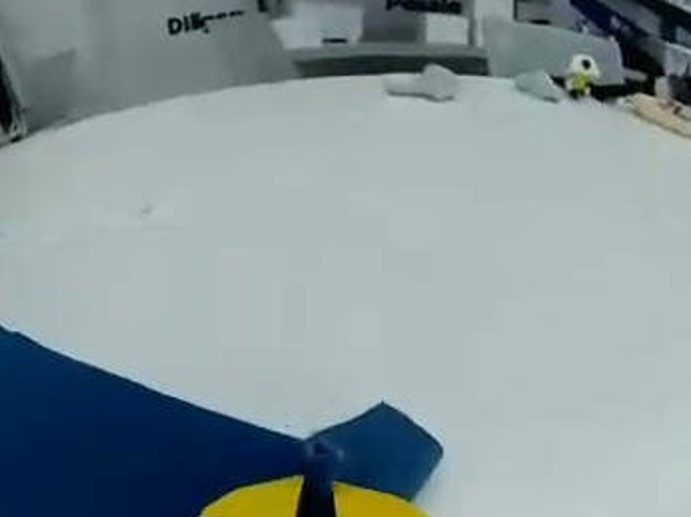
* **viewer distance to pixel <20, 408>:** 0.175 meters
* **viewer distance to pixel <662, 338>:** 0.213 meters
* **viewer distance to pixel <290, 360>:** 0.219 meters
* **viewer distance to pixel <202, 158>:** 0.489 meters
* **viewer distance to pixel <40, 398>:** 0.182 meters
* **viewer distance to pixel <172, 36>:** 2.116 meters
